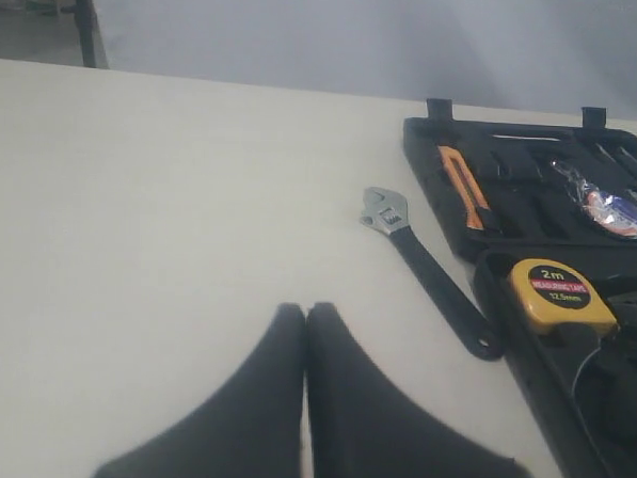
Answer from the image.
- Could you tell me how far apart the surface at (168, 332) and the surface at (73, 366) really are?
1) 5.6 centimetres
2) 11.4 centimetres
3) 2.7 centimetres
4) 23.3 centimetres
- 1
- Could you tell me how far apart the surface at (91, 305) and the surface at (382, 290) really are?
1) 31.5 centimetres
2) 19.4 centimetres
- 2
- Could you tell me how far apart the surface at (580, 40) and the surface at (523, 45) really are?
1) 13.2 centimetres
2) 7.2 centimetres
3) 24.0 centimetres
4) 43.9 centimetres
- 2
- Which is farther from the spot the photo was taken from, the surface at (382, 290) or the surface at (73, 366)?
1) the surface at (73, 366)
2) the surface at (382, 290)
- 2
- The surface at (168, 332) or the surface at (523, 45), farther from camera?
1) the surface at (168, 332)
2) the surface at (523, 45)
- 2
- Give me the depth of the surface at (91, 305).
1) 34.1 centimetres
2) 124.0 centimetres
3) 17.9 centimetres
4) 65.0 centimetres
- 1
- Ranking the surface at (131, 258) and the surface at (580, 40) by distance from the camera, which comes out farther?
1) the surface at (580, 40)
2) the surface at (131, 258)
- 1
